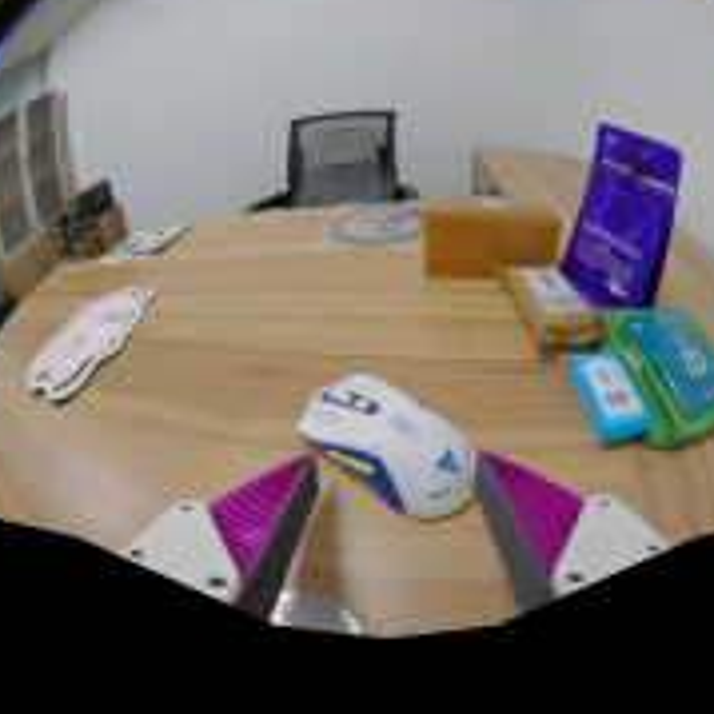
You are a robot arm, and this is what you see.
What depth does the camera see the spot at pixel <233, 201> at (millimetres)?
Somewhere near 1728 millimetres.
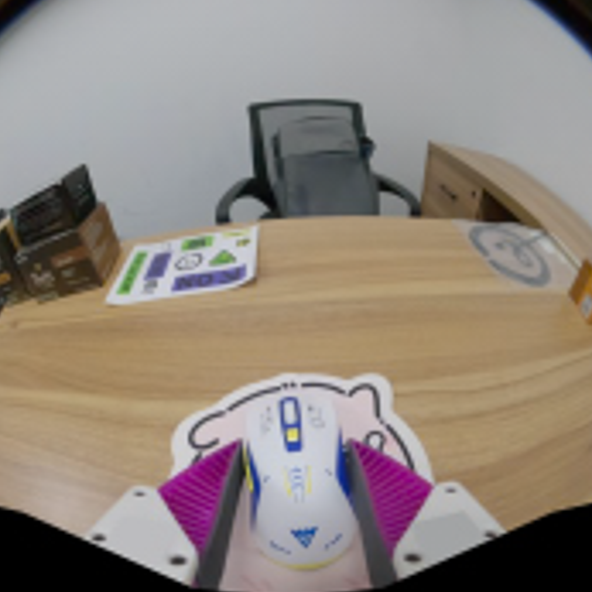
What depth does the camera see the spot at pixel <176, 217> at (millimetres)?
Somewhere near 1543 millimetres.
